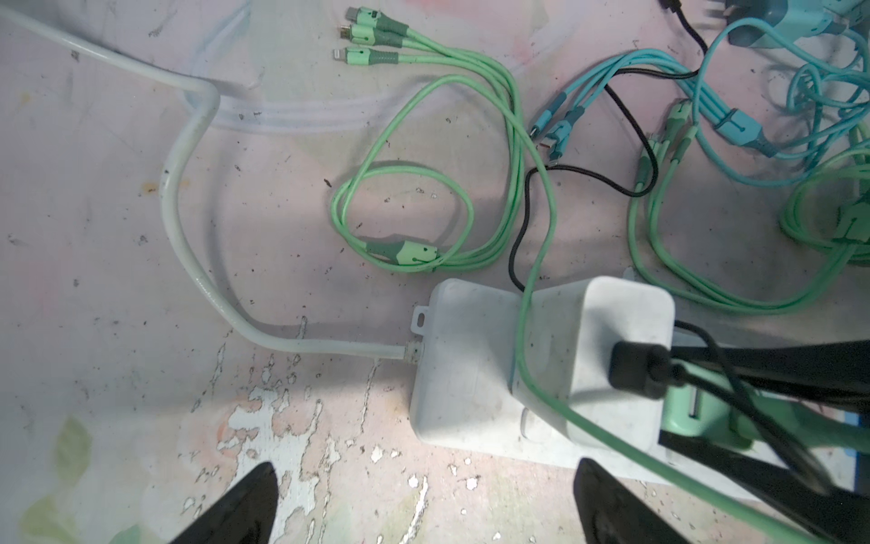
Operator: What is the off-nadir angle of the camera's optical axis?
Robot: 14 deg
